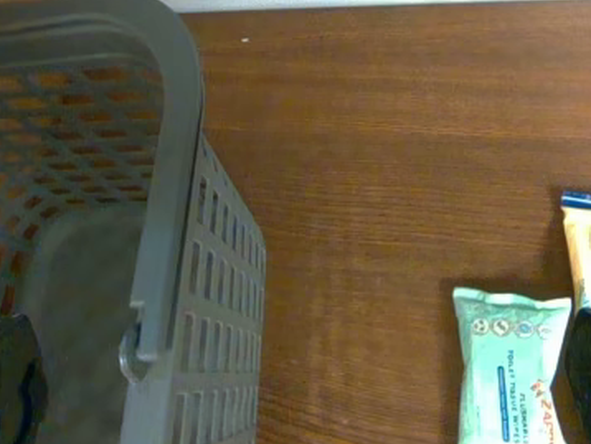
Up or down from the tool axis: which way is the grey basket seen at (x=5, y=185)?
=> Down.
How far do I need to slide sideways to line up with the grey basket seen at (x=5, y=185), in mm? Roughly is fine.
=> Left: 258 mm.
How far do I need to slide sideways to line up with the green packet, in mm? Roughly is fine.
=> Right: 153 mm.
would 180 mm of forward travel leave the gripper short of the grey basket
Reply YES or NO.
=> YES.
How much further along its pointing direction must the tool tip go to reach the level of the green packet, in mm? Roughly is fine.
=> Approx. 230 mm.
